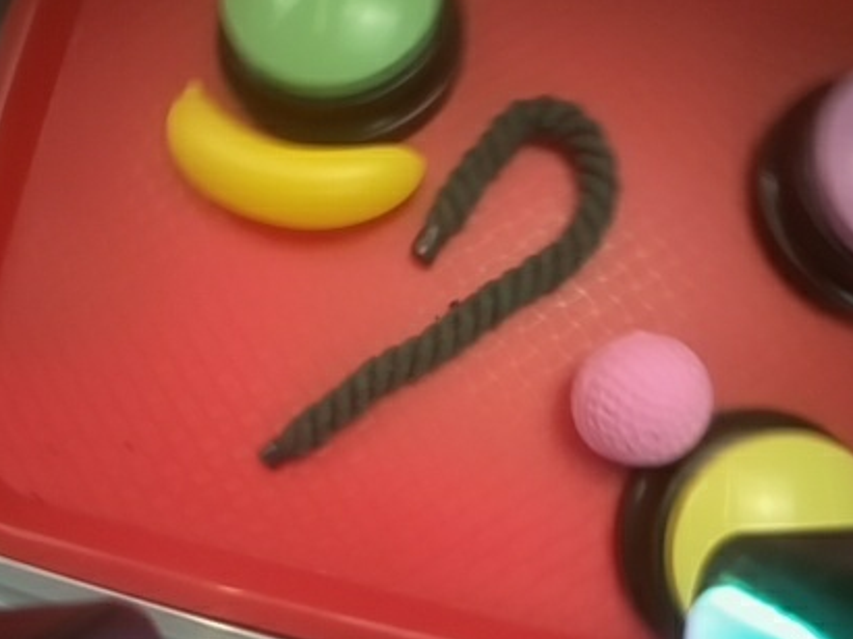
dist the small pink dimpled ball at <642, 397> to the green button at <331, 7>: 151 millimeters
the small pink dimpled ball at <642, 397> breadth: 42 millimeters
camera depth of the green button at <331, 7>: 204 millimeters
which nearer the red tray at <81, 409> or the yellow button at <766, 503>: the yellow button
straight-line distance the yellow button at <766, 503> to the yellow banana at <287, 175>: 175 millimeters
